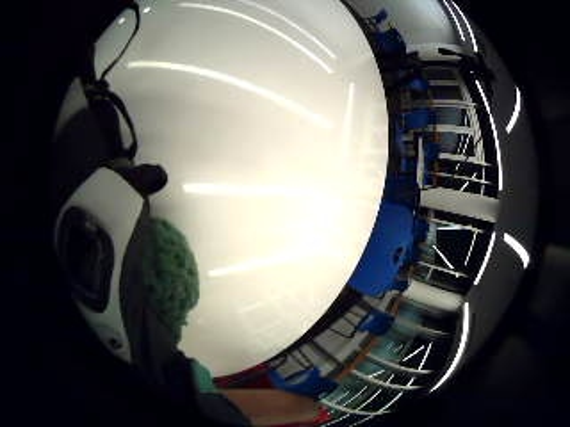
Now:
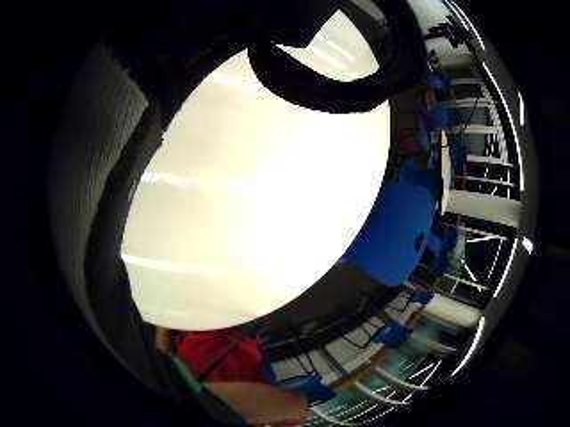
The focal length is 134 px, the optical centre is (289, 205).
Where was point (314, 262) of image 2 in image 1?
[318, 314]
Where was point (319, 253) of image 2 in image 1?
[323, 307]
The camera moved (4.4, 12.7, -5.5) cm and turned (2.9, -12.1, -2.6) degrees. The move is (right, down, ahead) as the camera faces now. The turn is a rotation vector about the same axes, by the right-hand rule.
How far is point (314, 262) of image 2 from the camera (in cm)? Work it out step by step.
In image 1: (318, 314)
Lens distortion: too large to triangulate
Depth by eye ~ 25.2 cm
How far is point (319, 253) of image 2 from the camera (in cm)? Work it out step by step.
In image 1: (323, 307)
Lens distortion: too large to triangulate
Depth by eye ~ 25.2 cm
